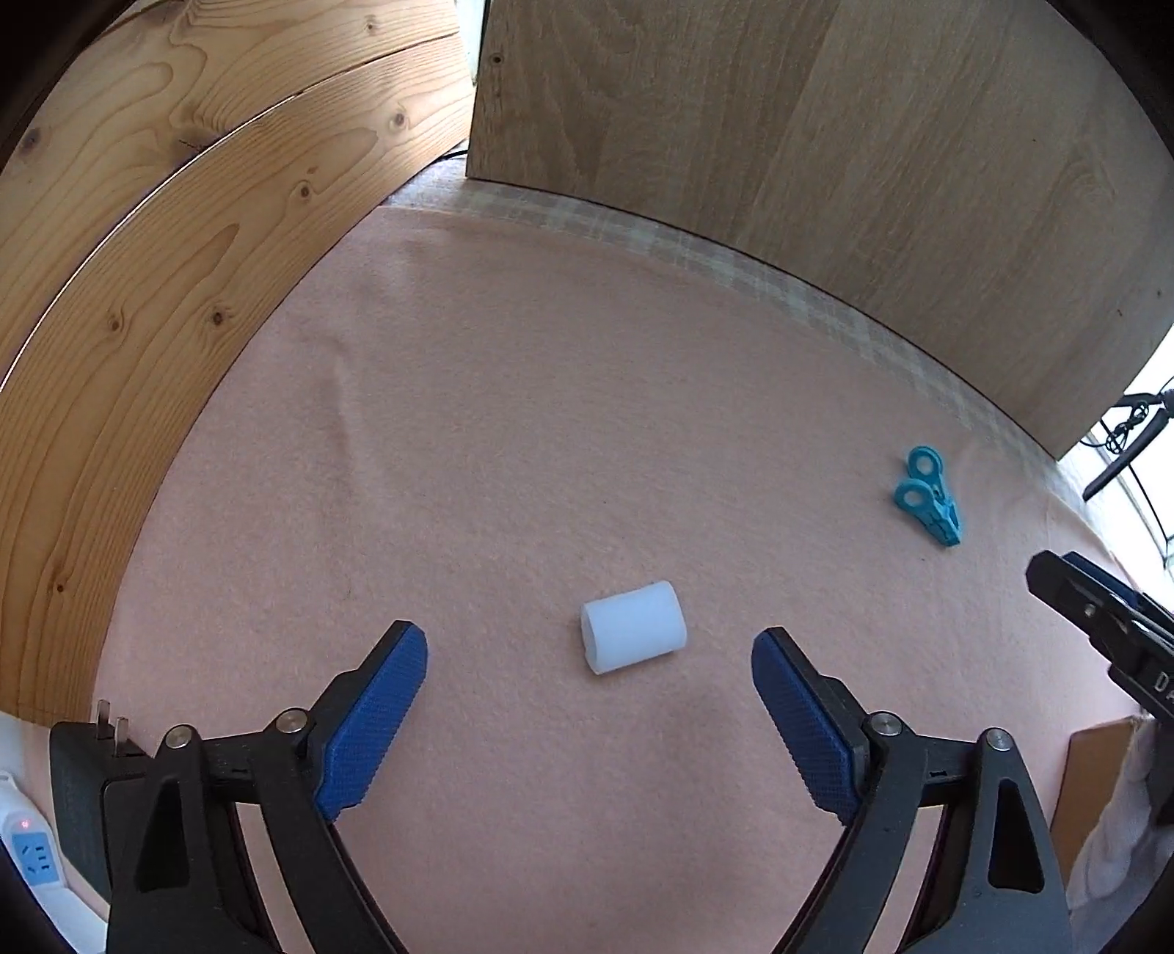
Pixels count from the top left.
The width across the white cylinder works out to 2.1 cm.
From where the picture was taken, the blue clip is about 16.6 cm away.
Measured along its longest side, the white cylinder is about 3.1 cm.
